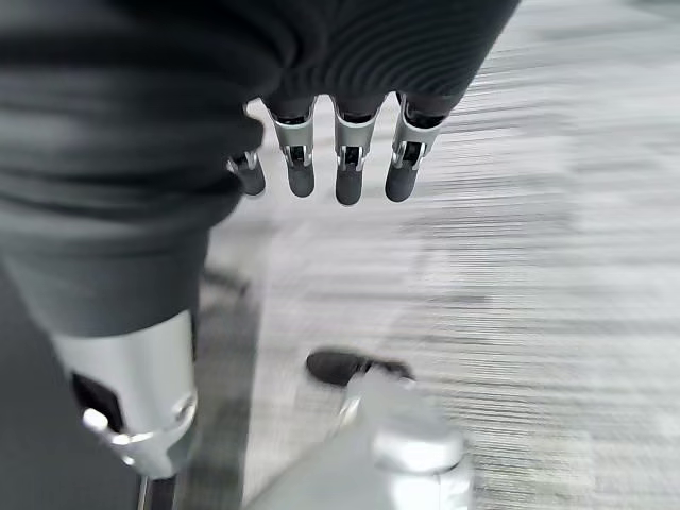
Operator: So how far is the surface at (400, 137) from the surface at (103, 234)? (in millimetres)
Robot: 121mm.
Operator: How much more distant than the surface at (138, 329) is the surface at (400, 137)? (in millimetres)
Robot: 73mm.
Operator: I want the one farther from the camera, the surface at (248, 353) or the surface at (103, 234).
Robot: The surface at (248, 353).
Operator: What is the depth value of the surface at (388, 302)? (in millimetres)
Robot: 604mm.
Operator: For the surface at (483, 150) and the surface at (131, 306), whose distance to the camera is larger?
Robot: The surface at (483, 150).
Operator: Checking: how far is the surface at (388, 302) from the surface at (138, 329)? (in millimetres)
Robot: 559mm.
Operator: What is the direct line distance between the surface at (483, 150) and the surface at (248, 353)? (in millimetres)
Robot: 588mm.
